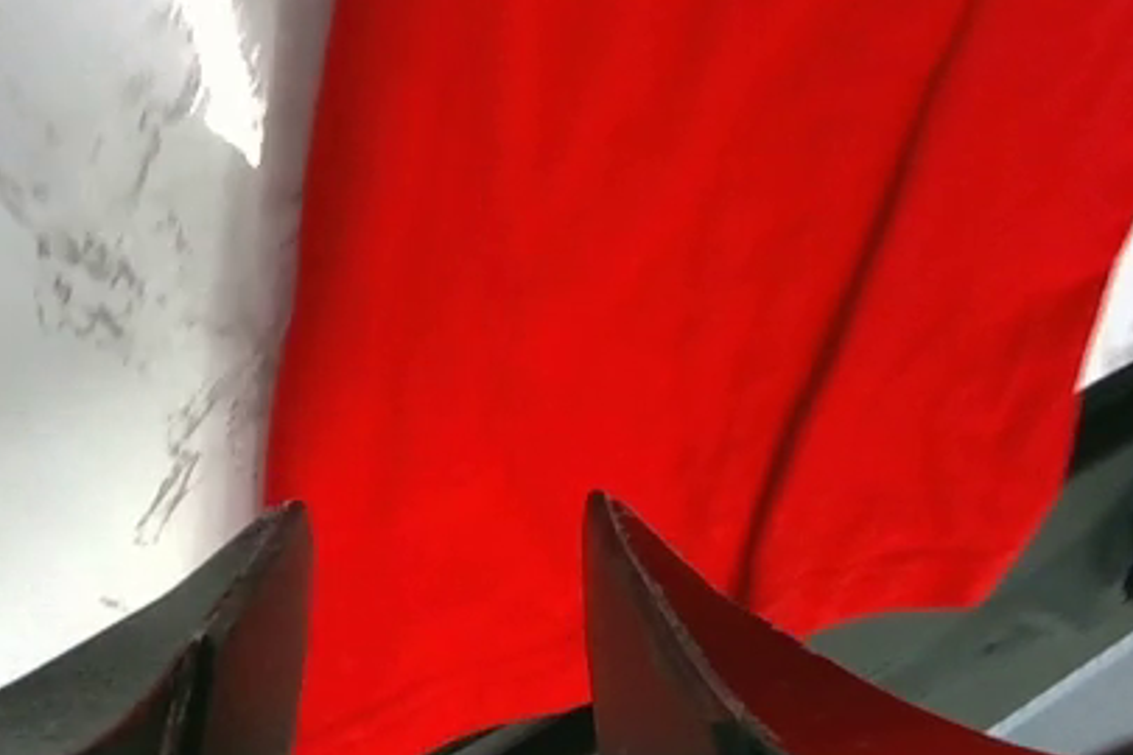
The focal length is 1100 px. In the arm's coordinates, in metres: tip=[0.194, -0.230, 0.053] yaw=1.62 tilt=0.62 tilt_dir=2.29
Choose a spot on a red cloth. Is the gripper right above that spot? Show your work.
Red cloth: pixel (767, 54)
Spot straight below the gripper: (317, 395)
Offset right in the image ≈ 0.090 m
Offset up in the image ≈ 0.046 m
Image right, in the arm's axes = (cos(yaw), sin(yaw)) = (cos(1.62), sin(1.62)) = (-0.049, 0.999)
Image up, in the arm's axes = (-sin(yaw), cos(yaw)) = (-0.999, -0.049)
Move = offset right × image right + offset up × image up = 0.090 × (-0.049, 0.999) + 0.046 × (-0.999, -0.049) = (-0.050, 0.088) m
Goal = tip + move = (0.194, -0.230) + (-0.050, 0.088) = (0.144, -0.142) m
Length of the move = √((-0.050)² + 0.088²) = 0.101 m
Lined up (within 0.02 m)? 0.101 ≥ 0.02, so no
